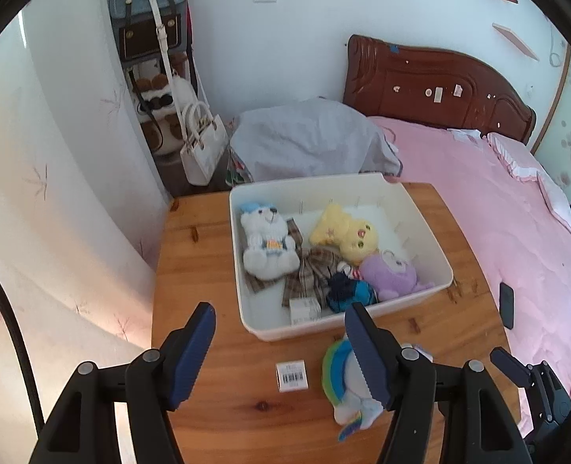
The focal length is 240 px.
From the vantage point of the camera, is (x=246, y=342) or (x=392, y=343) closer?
(x=392, y=343)

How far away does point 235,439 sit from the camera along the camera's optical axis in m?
0.22

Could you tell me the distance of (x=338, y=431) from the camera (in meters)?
0.23

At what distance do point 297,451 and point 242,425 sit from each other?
8.1 cm

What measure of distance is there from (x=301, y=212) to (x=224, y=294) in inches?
7.94

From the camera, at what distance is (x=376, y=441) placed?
215 mm

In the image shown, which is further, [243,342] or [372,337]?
[243,342]

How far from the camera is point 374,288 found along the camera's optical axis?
0.31 metres

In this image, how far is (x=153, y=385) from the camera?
55 millimetres

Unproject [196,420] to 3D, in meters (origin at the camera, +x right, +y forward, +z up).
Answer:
(-0.113, 0.228, -0.242)

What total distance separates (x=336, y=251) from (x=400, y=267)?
0.342 feet

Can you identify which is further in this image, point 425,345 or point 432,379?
point 425,345

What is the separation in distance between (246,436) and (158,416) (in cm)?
27.6

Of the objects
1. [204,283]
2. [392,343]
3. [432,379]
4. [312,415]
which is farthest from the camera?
[204,283]

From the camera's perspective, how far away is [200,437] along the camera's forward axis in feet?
0.69

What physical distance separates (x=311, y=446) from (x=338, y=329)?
0.17 meters

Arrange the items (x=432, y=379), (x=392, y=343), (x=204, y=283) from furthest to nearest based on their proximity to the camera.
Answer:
(x=204, y=283) > (x=392, y=343) > (x=432, y=379)

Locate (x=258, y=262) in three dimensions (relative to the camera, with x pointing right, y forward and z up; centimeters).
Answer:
(-3.7, 33.1, -4.2)

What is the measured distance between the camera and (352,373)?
238mm

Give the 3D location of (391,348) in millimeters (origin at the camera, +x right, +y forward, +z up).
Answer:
(39, 76, -42)

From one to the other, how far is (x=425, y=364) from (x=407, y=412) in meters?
0.02

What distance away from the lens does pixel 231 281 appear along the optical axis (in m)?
0.36

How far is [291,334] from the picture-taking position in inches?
11.43
